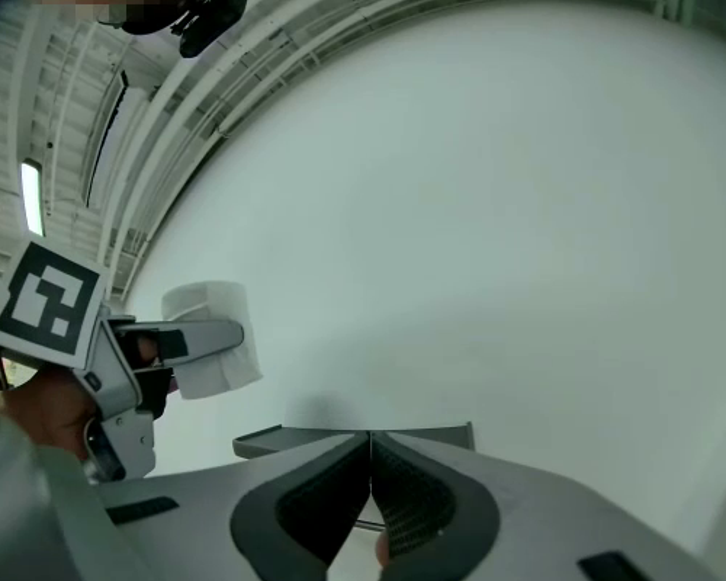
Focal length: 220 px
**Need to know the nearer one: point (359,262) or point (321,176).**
point (359,262)

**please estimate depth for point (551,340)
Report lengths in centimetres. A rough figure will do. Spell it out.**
eighteen centimetres

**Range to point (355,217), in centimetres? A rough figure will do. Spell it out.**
thirty-eight centimetres

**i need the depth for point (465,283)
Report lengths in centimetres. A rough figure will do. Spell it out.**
twenty-five centimetres

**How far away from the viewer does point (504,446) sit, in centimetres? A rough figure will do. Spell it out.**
seventeen centimetres

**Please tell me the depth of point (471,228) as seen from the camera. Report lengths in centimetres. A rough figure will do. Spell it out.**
twenty-seven centimetres

